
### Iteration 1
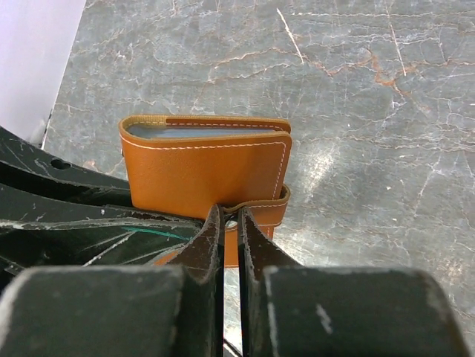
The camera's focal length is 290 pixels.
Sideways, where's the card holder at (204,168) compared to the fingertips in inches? left: 0.5 inches

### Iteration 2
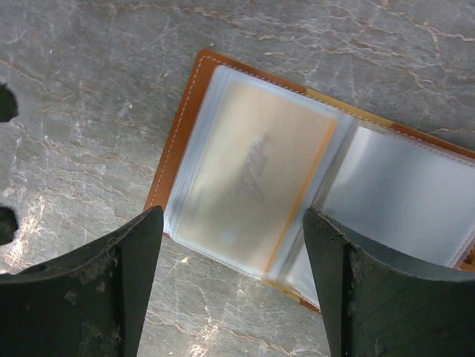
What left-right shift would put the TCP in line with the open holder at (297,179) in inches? right: 1.2 inches
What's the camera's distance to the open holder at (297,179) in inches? ~5.5 inches
